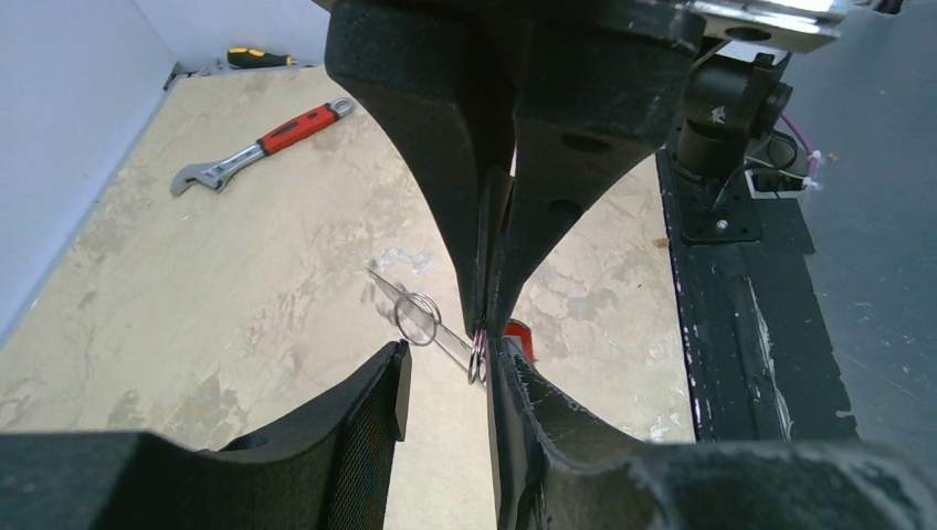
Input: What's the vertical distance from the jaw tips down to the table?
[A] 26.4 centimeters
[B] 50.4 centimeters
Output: A
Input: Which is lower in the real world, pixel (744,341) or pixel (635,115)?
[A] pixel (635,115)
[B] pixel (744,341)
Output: B
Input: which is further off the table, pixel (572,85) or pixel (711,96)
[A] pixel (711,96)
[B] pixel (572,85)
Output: B
